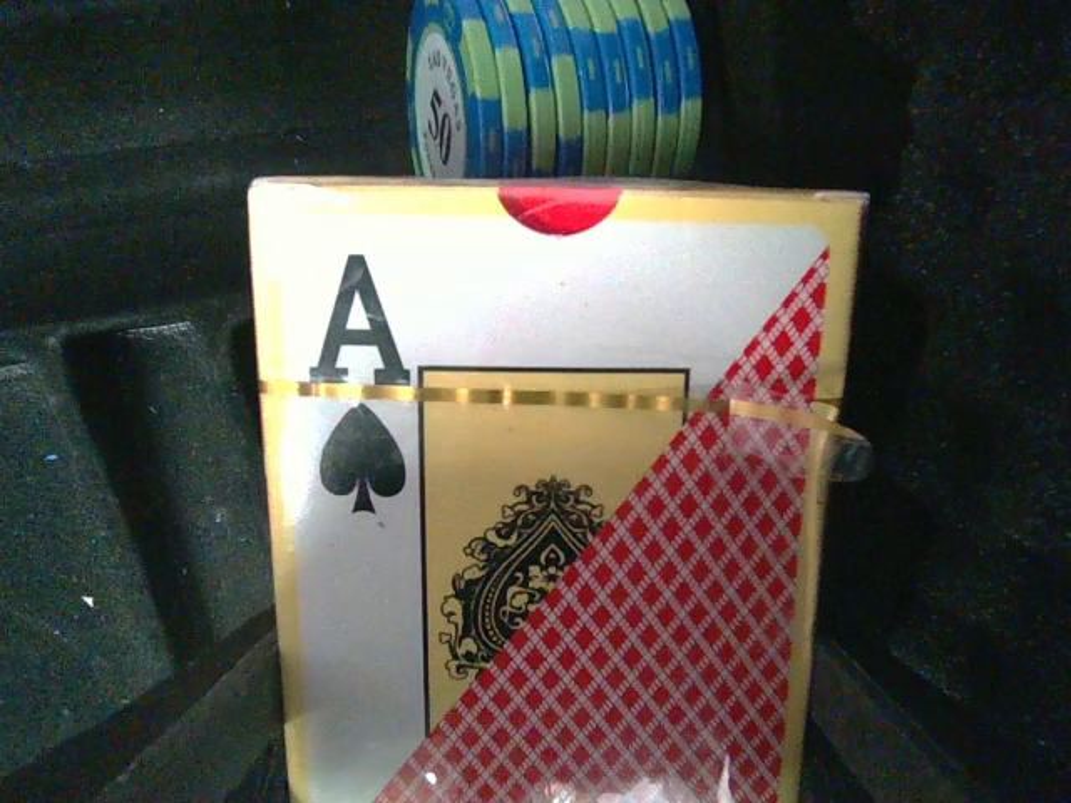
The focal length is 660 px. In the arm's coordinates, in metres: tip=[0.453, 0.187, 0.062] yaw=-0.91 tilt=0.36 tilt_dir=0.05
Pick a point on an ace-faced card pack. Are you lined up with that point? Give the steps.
Ace-faced card pack: at (556, 444)
Going straight down, the gripper lands at: (543, 632)
Gap right in the image ≈ -0.003 m
Gap up in the image ≈ 0.032 m
Image right, in the arm's axes = (cos(yaw), sin(yaw)) = (cos(-0.91), sin(-0.91)) = (0.614, -0.790)
Image up, in the arm's axes = (-sin(yaw), cos(yaw)) = (0.790, 0.614)
Move = gap right · image right + gap up · image up = -0.003 · (0.614, -0.790) + 0.032 · (0.790, 0.614) = (0.023, 0.022) m
New position = tip + move = (0.453, 0.187) + (0.023, 0.022) = (0.476, 0.209) m
Distance to move = √(0.023² + 0.022²) = 0.032 m
Lined up (within 0.02 m)? 0.032 ≥ 0.02, so no
